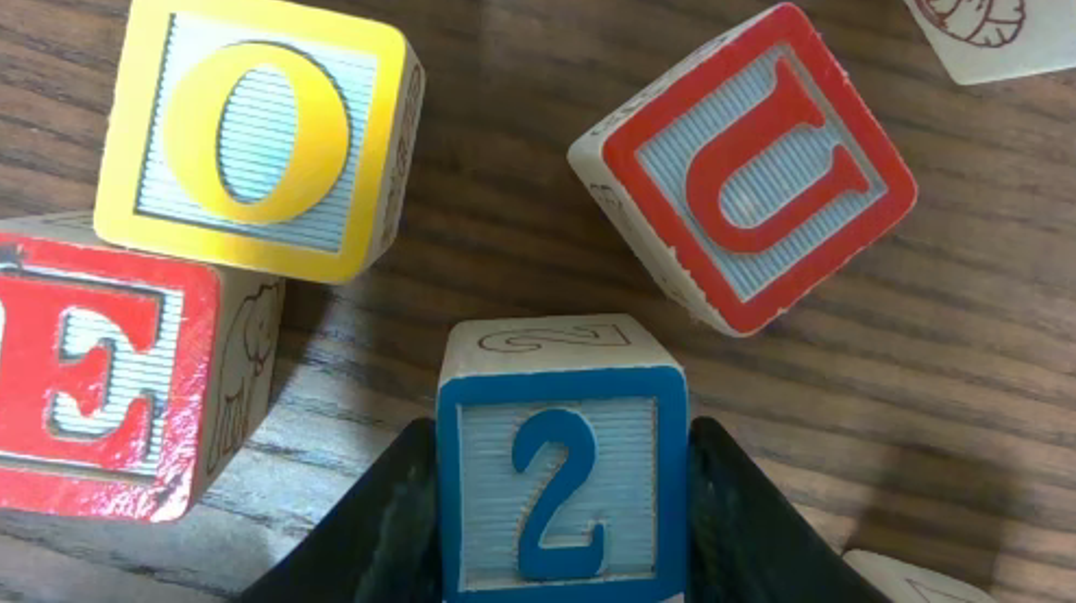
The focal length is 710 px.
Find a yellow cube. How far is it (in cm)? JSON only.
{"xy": [269, 88], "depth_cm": 7.6}
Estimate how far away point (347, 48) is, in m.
0.076
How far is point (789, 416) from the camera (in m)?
0.117
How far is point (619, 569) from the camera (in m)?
0.081
